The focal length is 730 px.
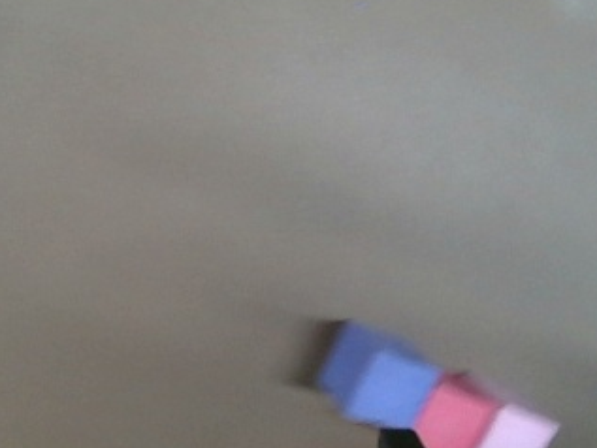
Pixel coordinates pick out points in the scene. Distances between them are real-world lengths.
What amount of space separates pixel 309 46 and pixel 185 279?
0.204m

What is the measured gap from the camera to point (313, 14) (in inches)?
21.58

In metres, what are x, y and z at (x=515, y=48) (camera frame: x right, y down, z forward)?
(0.174, -0.143, 0.609)

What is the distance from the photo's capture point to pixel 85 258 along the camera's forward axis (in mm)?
540

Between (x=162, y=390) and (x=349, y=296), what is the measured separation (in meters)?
0.171

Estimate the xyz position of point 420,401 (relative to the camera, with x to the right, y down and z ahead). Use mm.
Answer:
(94, 139, 593)

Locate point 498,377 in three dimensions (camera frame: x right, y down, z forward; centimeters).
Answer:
(17.7, 13.7, 68.9)

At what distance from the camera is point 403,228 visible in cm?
61.9

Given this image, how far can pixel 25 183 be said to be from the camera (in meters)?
0.512

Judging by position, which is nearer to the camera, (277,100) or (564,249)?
(277,100)

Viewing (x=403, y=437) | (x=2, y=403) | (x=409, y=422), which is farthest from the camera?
(x=409, y=422)

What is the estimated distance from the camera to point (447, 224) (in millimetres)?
631

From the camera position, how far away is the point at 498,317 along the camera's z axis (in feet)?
2.206

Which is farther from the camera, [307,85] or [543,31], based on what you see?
[543,31]

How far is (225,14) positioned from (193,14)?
0.024 metres

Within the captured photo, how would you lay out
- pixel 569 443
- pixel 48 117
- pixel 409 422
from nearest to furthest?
pixel 48 117
pixel 409 422
pixel 569 443

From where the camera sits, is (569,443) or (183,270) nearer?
(183,270)

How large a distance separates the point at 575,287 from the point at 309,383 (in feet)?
0.845

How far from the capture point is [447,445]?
2.013 feet

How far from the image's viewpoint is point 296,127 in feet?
1.860

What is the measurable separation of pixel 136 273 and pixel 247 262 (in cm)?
8.8

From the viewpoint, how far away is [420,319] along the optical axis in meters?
0.647
